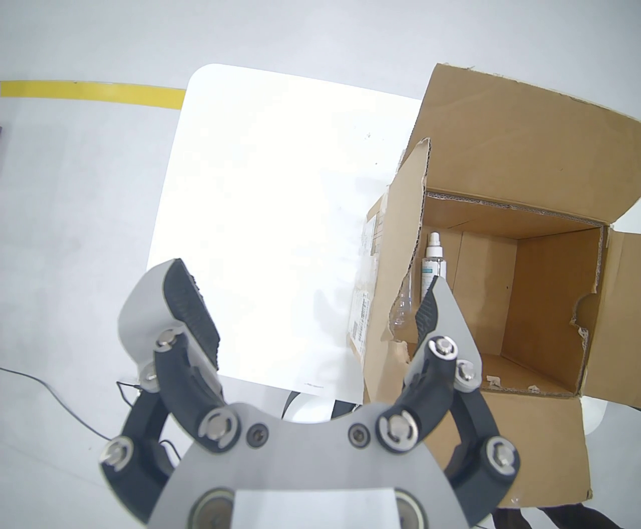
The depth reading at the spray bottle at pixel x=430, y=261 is 410 mm.
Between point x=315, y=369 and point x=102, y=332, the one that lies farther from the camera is point x=102, y=332.
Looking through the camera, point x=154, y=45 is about 1072 mm away.
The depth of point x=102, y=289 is 1072 mm.
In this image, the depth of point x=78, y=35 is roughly 1070 mm.
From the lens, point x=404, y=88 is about 1065 mm away.
